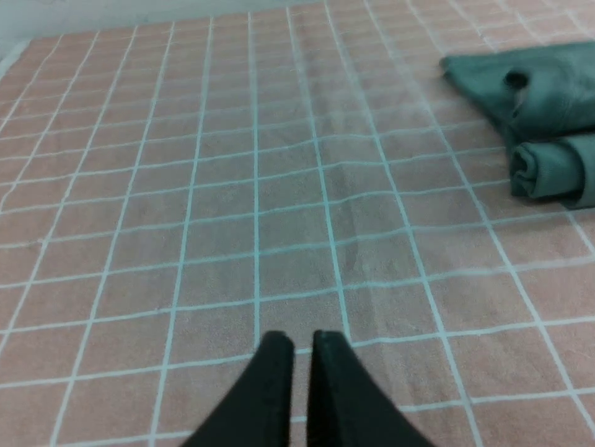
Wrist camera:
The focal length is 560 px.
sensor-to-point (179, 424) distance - 26.2 centimeters
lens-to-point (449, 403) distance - 25.6 centimeters
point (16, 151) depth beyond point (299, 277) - 15.5 centimeters
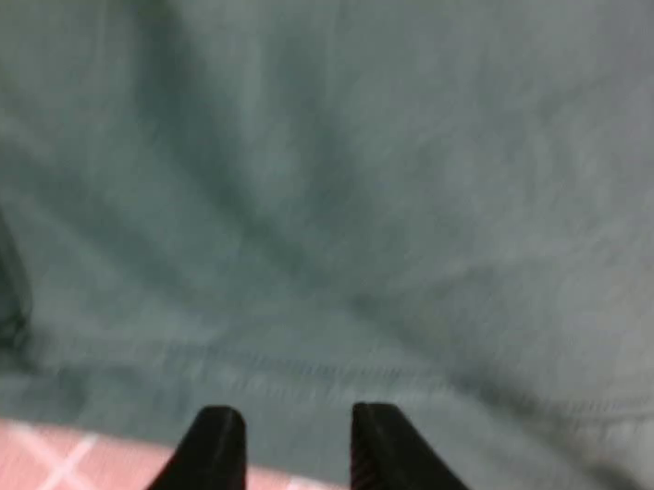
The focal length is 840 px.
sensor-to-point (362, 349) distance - 25.1 centimeters
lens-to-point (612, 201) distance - 26.1 centimeters
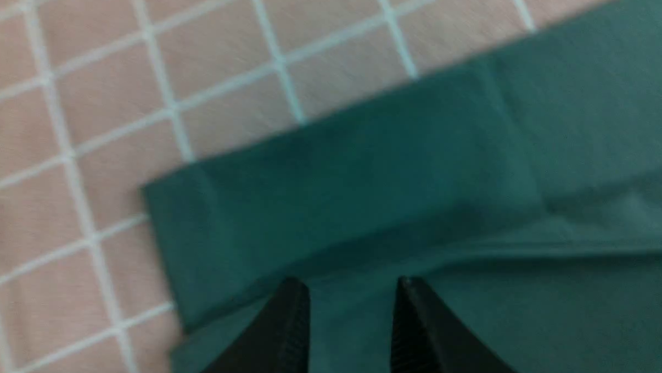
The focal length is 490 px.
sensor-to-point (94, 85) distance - 23.2 centimeters
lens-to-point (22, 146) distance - 23.3 centimeters
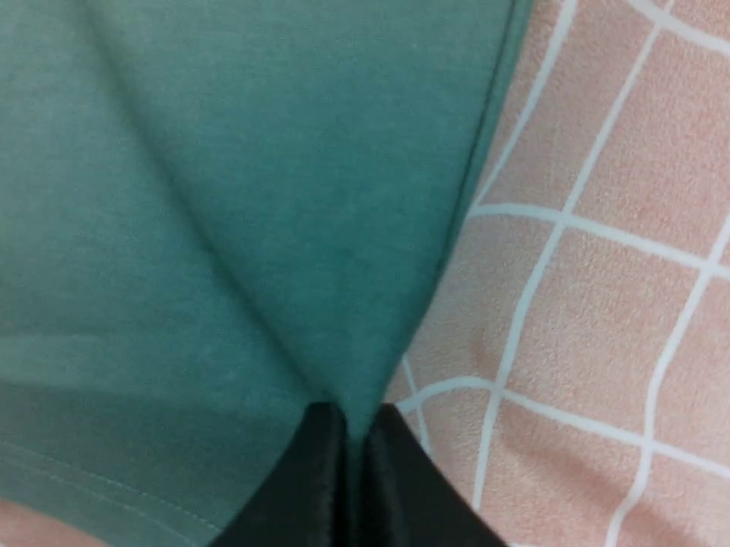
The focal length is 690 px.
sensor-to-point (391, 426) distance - 10.4 centimeters
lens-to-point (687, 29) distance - 16.0 centimeters
